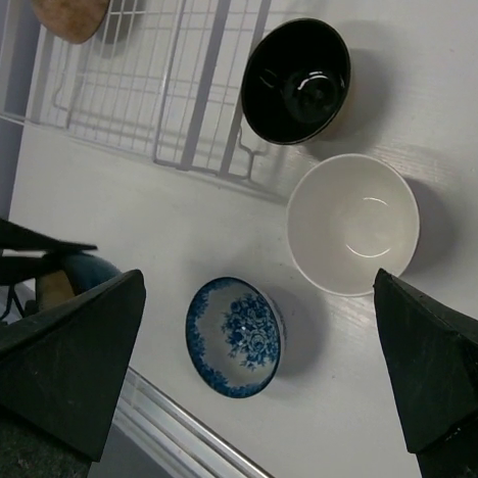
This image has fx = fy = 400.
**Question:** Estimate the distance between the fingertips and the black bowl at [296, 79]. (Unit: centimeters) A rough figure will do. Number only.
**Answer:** 31

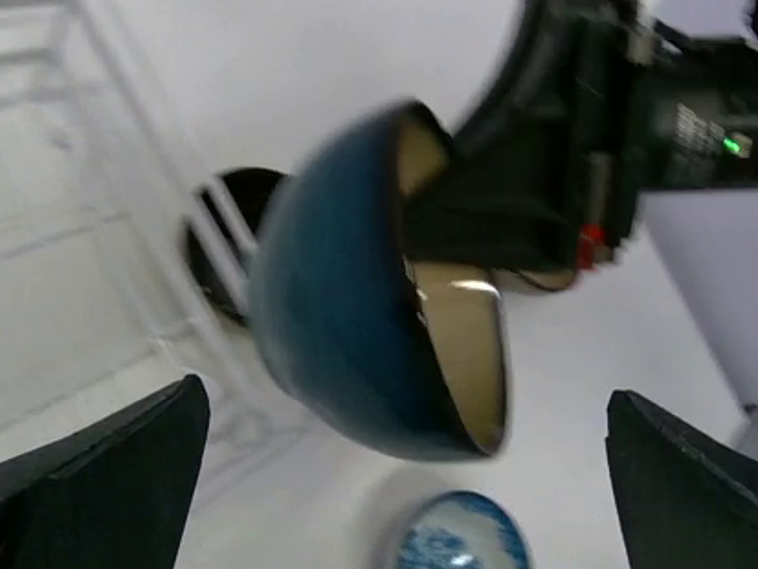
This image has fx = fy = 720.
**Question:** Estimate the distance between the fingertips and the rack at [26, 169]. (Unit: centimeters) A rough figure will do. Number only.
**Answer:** 38

